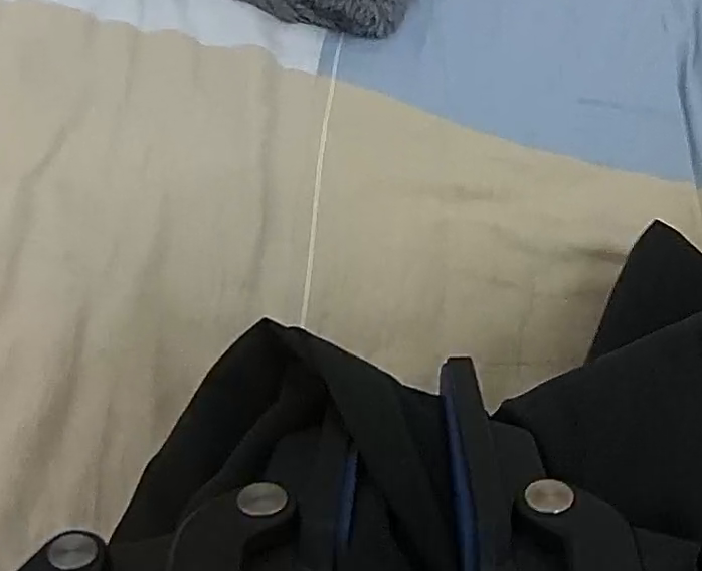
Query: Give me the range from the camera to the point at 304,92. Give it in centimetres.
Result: Roughly 24.9 cm from the viewpoint.
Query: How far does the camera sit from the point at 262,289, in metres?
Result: It's 0.223 m away.
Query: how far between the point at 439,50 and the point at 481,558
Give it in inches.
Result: Around 9.5 in.
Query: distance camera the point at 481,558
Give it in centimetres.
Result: About 7.5 cm.
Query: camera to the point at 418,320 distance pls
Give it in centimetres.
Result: Around 23.4 cm.
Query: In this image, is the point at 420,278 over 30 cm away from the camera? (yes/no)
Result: No.
